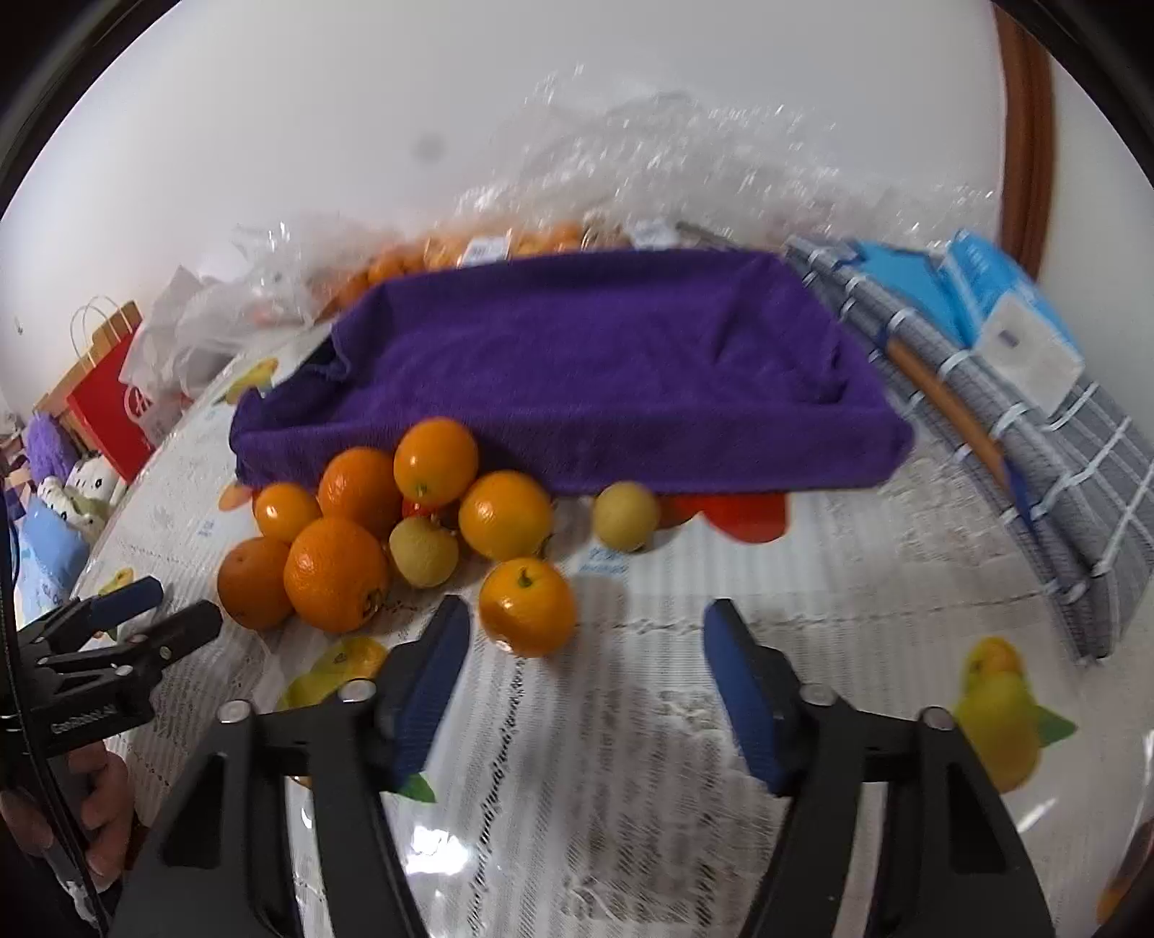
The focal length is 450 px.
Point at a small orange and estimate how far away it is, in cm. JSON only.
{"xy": [526, 607], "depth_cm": 12.5}
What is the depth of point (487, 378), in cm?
25.2
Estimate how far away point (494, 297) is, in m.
0.32
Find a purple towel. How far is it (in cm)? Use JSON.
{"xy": [663, 369], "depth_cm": 23.2}
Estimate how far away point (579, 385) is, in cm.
23.3
